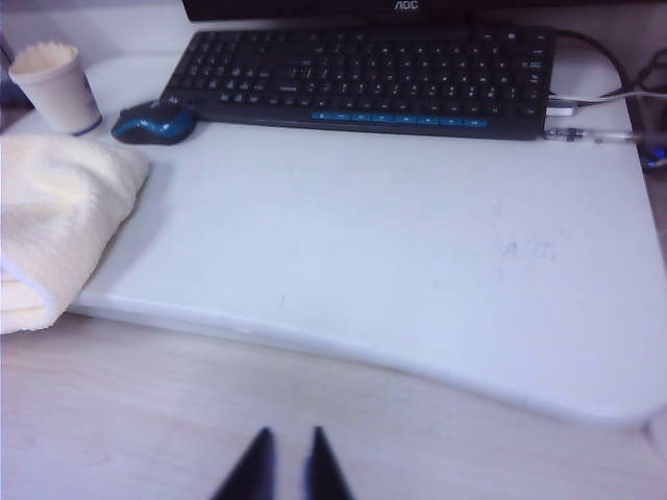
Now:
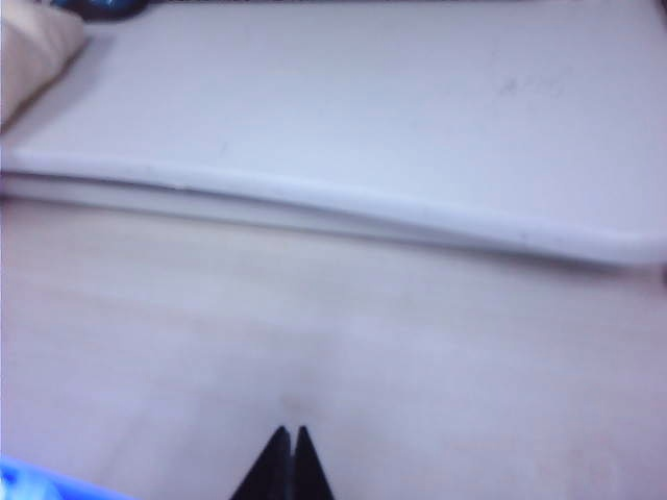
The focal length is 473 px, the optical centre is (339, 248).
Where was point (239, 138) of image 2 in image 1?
[292, 289]
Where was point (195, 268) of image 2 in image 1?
[256, 394]
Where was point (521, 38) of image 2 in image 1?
[522, 188]
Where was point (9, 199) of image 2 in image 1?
[88, 318]
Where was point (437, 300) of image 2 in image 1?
[456, 435]
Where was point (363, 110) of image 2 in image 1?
[392, 265]
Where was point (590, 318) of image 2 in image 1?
[578, 457]
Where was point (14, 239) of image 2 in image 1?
[100, 359]
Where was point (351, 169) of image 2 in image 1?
[386, 328]
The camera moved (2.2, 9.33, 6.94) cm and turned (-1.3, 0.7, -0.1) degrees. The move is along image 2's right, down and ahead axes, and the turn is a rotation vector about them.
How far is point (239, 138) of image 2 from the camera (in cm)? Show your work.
In image 1: (292, 289)
Lens distortion: small
Corrected for the turn = (292, 289) rotated by (1.3, -0.7, 0.1) degrees = (286, 278)
Parallax in y = 278 - 138 = 140 px
Pixels from centre = 278 - 248 = 30 px
Depth = (focal length * move down - pixels from centre * move ahead) / parallax = (473 * 9.33 - 30 * 6.94) / 140 = (4413.09 - 208.2) / 140 = 4204.89 / 140 = 30.0 cm
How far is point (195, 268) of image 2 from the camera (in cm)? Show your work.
In image 1: (256, 394)
Lens distortion: small
Corrected for the turn = (256, 394) rotated by (1.3, -0.7, 0.1) degrees = (250, 382)
Parallax in y = 382 - 268 = 114 px
Pixels from centre = 382 - 248 = 134 px
Depth = (focal length * move down - pixels from centre * move ahead) / parallax = (473 * 9.33 - 134 * 6.94) / 114 = (4413.09 - 929.96) / 114 = 3483.13 / 114 = 30.6 cm
